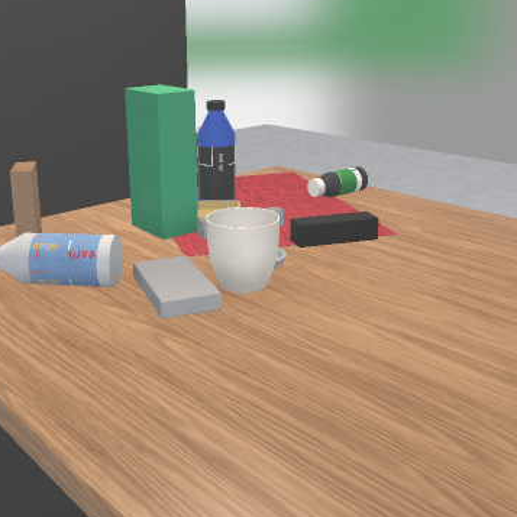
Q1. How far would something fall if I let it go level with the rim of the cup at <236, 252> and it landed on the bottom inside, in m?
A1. 0.08

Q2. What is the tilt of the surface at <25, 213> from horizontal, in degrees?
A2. 90

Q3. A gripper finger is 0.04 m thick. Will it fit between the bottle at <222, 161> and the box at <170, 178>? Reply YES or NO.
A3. YES

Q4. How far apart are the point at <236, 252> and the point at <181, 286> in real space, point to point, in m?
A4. 0.07

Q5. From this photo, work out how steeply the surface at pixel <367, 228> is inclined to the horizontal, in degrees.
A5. 90

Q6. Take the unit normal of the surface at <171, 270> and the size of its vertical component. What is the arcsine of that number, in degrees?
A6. 90

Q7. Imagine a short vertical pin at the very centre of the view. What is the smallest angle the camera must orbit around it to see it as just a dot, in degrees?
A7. 70

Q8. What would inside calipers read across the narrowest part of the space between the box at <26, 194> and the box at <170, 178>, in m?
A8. 0.14

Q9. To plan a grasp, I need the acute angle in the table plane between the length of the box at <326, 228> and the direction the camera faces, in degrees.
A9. 71

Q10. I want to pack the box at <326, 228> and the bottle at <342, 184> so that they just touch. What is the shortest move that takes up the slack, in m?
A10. 0.17

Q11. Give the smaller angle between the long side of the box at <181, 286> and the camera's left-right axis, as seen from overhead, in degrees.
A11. 67

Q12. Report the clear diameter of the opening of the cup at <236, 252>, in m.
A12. 0.08

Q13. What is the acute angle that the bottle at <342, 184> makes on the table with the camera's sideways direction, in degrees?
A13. 38

